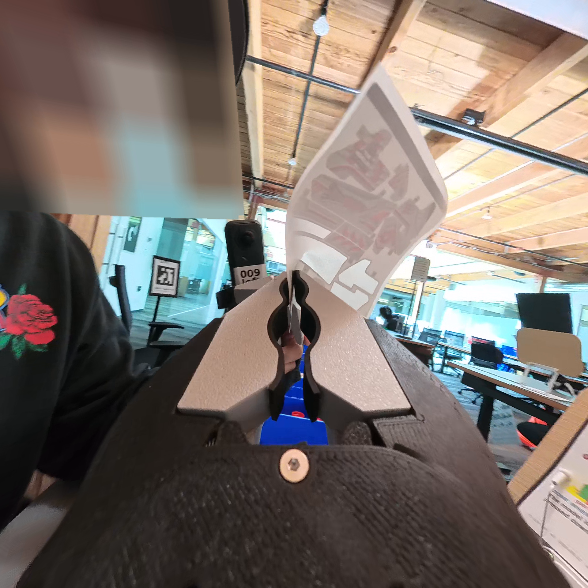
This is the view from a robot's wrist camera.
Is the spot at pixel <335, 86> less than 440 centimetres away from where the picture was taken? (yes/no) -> Yes
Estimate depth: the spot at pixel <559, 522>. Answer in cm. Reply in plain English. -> The camera is separated from the spot at pixel <559, 522> by 26.2 centimetres.
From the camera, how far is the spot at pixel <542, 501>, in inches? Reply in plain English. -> The distance from the camera to the spot at pixel <542, 501> is 11.2 inches.
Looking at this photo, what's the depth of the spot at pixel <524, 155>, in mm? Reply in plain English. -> The camera sees the spot at pixel <524, 155> at a depth of 2628 millimetres.
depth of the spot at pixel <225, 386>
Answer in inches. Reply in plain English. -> From the viewpoint of this photo, the spot at pixel <225, 386> is 2.7 inches away.
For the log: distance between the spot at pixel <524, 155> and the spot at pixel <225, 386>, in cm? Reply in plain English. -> The spot at pixel <524, 155> and the spot at pixel <225, 386> sit about 386.5 centimetres from each other.
